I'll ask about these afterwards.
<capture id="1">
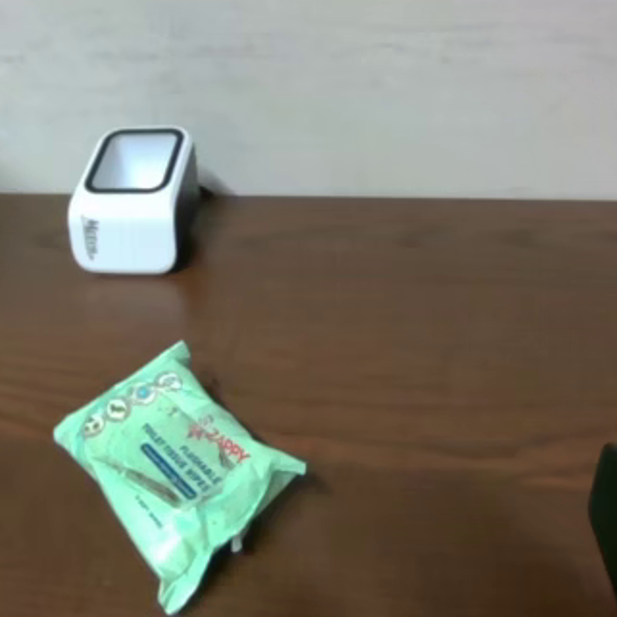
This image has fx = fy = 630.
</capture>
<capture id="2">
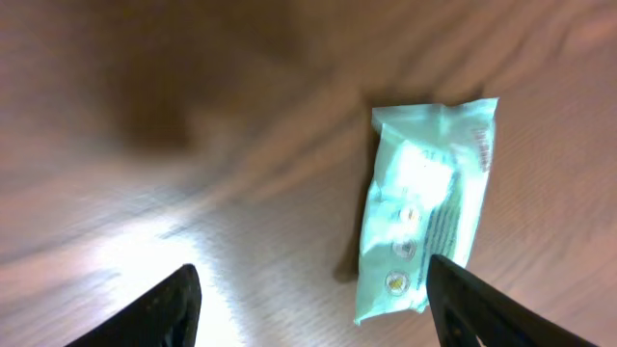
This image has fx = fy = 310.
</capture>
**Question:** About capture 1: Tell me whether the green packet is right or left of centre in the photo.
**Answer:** left

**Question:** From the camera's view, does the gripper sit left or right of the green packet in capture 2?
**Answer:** left

